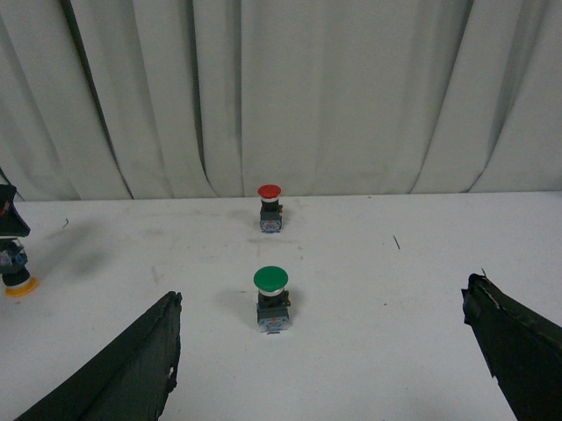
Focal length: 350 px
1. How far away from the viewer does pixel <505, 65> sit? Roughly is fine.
55 cm
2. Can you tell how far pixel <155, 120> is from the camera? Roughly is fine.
59 cm
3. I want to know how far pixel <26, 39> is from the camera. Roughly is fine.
52 cm
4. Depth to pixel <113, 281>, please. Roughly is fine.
51 cm
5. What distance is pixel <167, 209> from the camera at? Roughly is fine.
68 cm
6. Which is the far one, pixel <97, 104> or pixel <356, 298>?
Pixel <97, 104>
